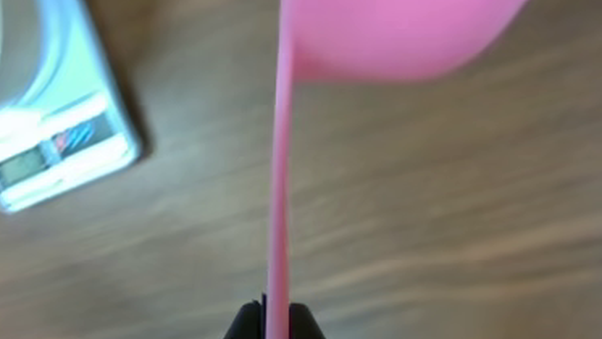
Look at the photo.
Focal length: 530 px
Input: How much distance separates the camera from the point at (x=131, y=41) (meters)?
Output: It's about 0.412m away.
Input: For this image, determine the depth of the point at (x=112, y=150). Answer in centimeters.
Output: It's 41.4cm away.
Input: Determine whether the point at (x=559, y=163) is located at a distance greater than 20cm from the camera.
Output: yes
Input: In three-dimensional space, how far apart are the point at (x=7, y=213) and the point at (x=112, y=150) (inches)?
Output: Roughly 6.0in in a straight line.
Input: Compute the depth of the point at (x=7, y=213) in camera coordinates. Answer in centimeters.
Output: It's about 48.0cm away.
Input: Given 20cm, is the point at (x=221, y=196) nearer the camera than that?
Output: no
